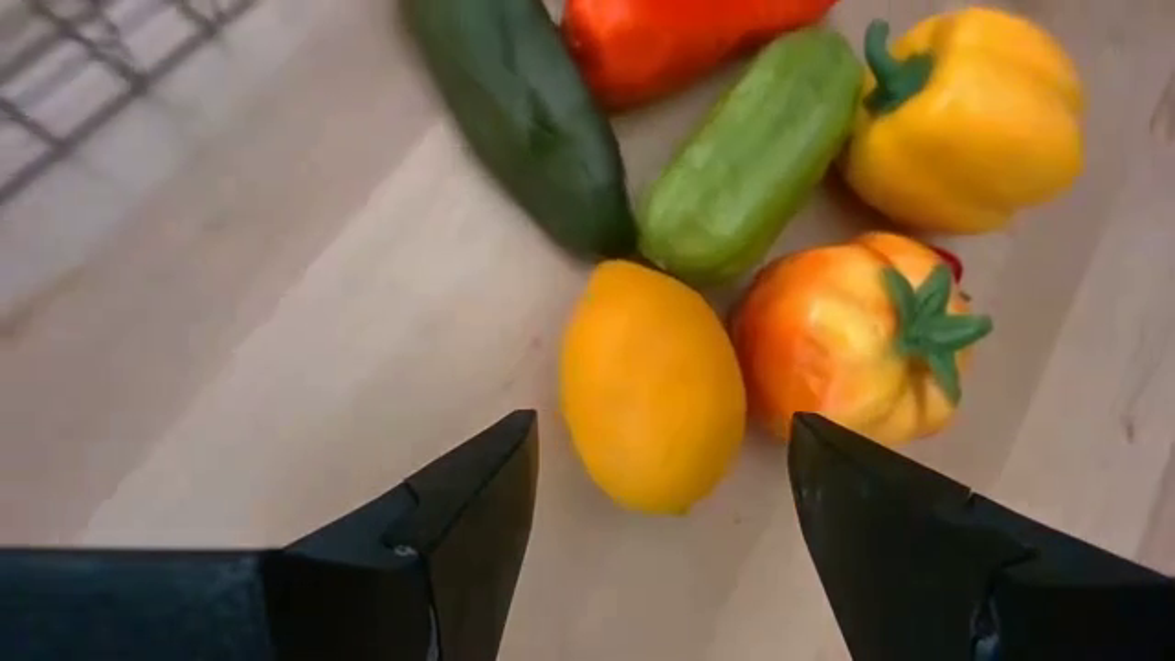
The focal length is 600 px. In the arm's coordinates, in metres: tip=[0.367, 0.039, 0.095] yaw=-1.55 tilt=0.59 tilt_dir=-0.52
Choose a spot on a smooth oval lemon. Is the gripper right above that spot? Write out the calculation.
Smooth oval lemon: pixel (652, 384)
Where the gripper would land: (524, 433)
Offset right in the image ≈ 0.029 m
Offset up in the image ≈ 0.015 m
Image right, in the arm's axes = (cos(yaw), sin(yaw)) = (cos(-1.55), sin(-1.55)) = (0.021, -1.000)
Image up, in the arm's axes = (-sin(yaw), cos(yaw)) = (1.000, 0.021)
Move = offset right · image right + offset up · image up = 0.029 · (0.021, -1.000) + 0.015 · (1.000, 0.021) = (0.016, -0.029) m
New position = tip + move = (0.367, 0.039) + (0.016, -0.029) = (0.383, 0.010) m
Distance to move = √(0.016² + (-0.029)²) = 0.033 m
Lined up (within 0.02 m)? 0.033 ≥ 0.02, so no
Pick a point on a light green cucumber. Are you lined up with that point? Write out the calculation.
Light green cucumber: pixel (751, 151)
Where the gripper would land: (524, 433)
Offset right in the image ≈ 0.067 m
Offset up in the image ≈ 0.095 m
Image right, in the arm's axes = (cos(yaw), sin(yaw)) = (cos(-1.55), sin(-1.55)) = (0.021, -1.000)
Image up, in the arm's axes = (-sin(yaw), cos(yaw)) = (1.000, 0.021)
Move = offset right · image right + offset up · image up = 0.067 · (0.021, -1.000) + 0.095 · (1.000, 0.021) = (0.096, -0.065) m
New position = tip + move = (0.367, 0.039) + (0.096, -0.065) = (0.463, -0.026) m
Distance to move = √(0.096² + (-0.065)²) = 0.116 m
Lined up (within 0.02 m)? 0.116 ≥ 0.02, so no
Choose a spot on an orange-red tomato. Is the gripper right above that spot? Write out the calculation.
Orange-red tomato: pixel (849, 355)
Where the gripper would land: (524, 433)
Offset right in the image ≈ 0.095 m
Offset up in the image ≈ 0.025 m
Image right, in the arm's axes = (cos(yaw), sin(yaw)) = (cos(-1.55), sin(-1.55)) = (0.021, -1.000)
Image up, in the arm's axes = (-sin(yaw), cos(yaw)) = (1.000, 0.021)
Move = offset right · image right + offset up · image up = 0.095 · (0.021, -1.000) + 0.025 · (1.000, 0.021) = (0.027, -0.094) m
New position = tip + move = (0.367, 0.039) + (0.027, -0.094) = (0.394, -0.055) m
Distance to move = √(0.027² + (-0.094)²) = 0.098 m
Lined up (within 0.02 m)? 0.098 ≥ 0.02, so no
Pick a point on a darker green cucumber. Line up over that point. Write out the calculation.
Darker green cucumber: pixel (524, 114)
Where the gripper would land: (524, 433)
Offset right in the image ≈ -0.008 m
Offset up in the image ≈ 0.105 m
Image right, in the arm's axes = (cos(yaw), sin(yaw)) = (cos(-1.55), sin(-1.55)) = (0.021, -1.000)
Image up, in the arm's axes = (-sin(yaw), cos(yaw)) = (1.000, 0.021)
Move = offset right · image right + offset up · image up = -0.008 · (0.021, -1.000) + 0.105 · (1.000, 0.021) = (0.105, 0.010) m
New position = tip + move = (0.367, 0.039) + (0.105, 0.010) = (0.472, 0.049) m
Distance to move = √(0.105² + 0.010²) = 0.105 m
Lined up to begin with (within 0.02 m)? 0.105 ≥ 0.02, so no
